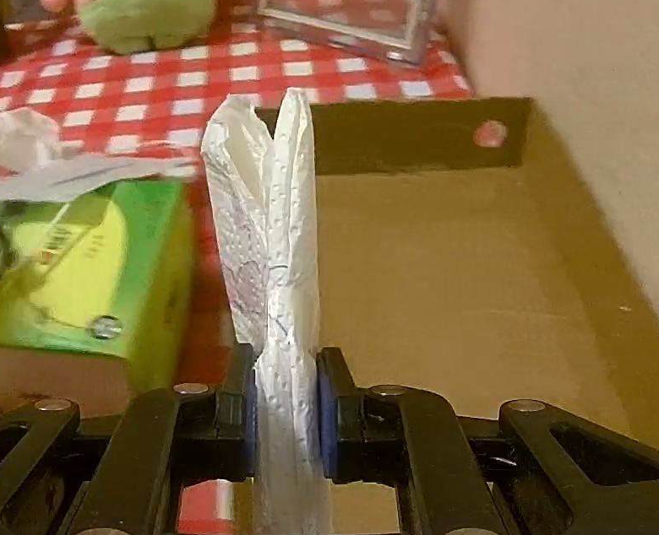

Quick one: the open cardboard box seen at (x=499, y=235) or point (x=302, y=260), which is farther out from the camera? open cardboard box seen at (x=499, y=235)
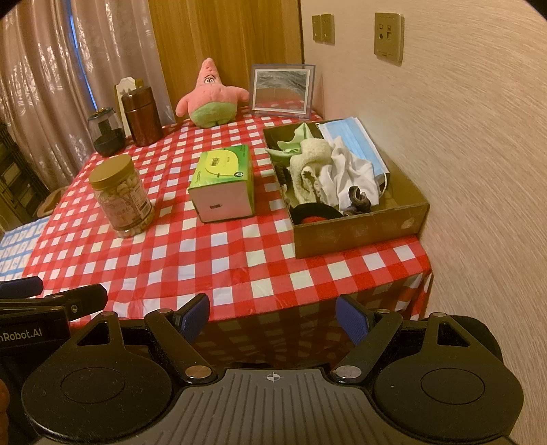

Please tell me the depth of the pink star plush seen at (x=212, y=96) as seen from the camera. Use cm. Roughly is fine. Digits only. 68
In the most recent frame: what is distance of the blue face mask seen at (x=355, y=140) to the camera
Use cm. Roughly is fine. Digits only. 47
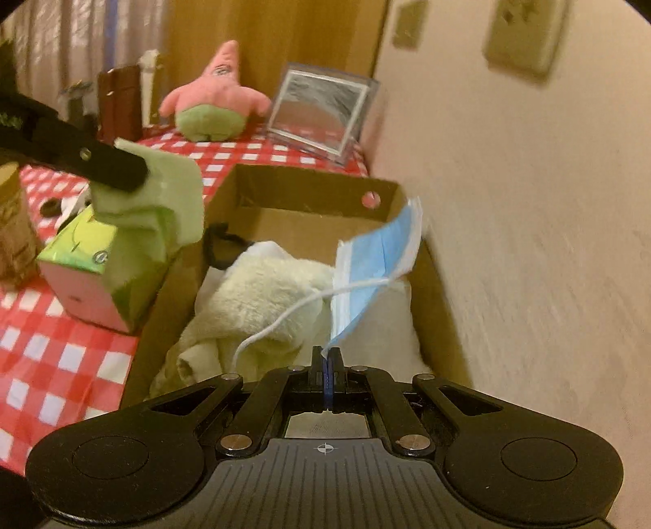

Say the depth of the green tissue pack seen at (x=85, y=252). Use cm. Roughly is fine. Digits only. 18
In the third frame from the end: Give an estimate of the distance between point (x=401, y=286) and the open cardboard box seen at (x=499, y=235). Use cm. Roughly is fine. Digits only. 9
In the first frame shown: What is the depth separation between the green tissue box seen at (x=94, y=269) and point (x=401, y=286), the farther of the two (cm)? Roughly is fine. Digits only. 10
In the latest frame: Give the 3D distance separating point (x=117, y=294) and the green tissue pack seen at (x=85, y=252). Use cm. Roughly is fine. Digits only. 4
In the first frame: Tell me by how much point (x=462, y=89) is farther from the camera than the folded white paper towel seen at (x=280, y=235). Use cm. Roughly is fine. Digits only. 44
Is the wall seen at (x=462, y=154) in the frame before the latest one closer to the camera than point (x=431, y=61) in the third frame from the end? yes
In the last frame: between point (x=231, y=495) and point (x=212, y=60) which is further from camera point (x=212, y=60)
